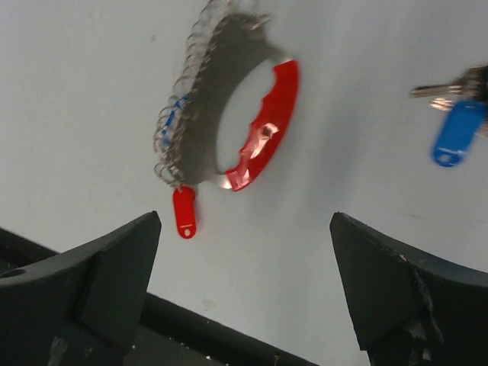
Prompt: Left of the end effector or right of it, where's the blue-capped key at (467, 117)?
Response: Right, that's it.

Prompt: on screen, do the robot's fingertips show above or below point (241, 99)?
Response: In the picture, the robot's fingertips are below point (241, 99).

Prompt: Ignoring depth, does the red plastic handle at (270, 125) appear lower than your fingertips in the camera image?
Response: No.

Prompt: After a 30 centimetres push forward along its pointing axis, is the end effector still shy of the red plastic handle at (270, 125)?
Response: no

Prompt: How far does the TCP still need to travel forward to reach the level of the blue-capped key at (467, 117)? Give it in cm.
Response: Roughly 8.7 centimetres.

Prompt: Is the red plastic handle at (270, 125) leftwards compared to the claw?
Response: no

